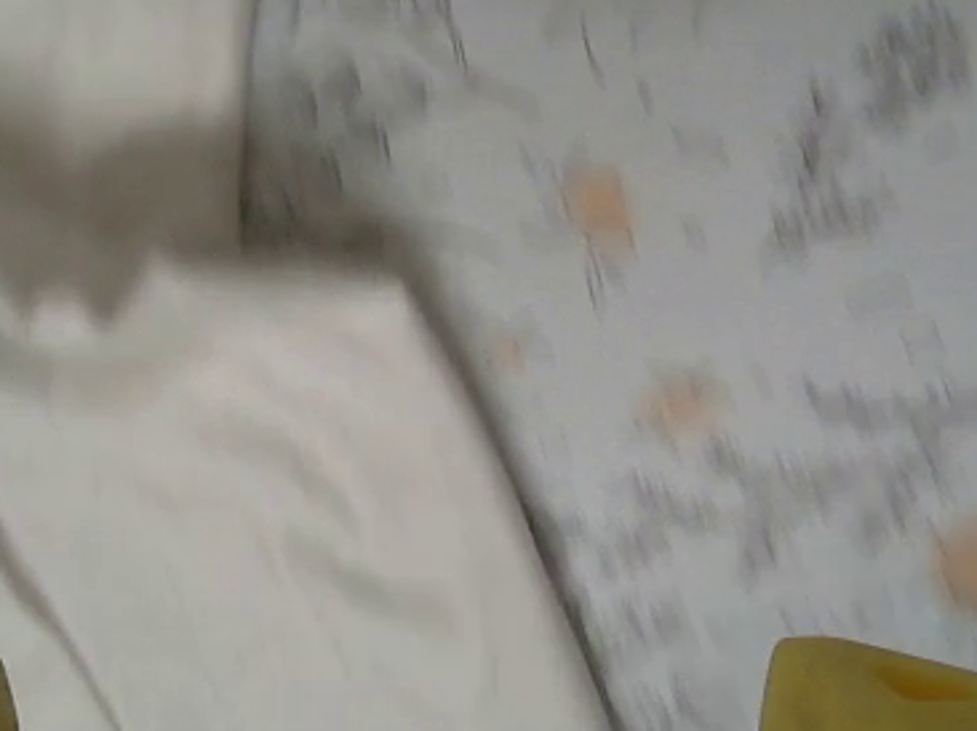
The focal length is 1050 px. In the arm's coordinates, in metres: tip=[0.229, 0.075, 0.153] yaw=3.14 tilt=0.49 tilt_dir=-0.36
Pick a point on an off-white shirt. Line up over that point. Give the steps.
Off-white shirt: pixel (209, 537)
Where the gripper would land: (684, 297)
Error right in the image ≈ -0.125 m
Error up in the image ≈ -0.083 m
Image right, in the arm's axes = (cos(yaw), sin(yaw)) = (cos(3.14), sin(3.14)) = (-1.000, 0.002)
Image up, in the arm's axes = (-sin(yaw), cos(yaw)) = (-0.002, -1.000)
Move = error right × image right + error up × image up = -0.125 × (-1.000, 0.002) + (-0.083) × (-0.002, -1.000) = (0.125, 0.083) m
New position = tip + move = (0.229, 0.075) + (0.125, 0.083) = (0.354, 0.158) m
Length of the move = √(0.125² + 0.083²) = 0.150 m
Lined up to begin with (within 0.02 m)? 0.150 ≥ 0.02, so no
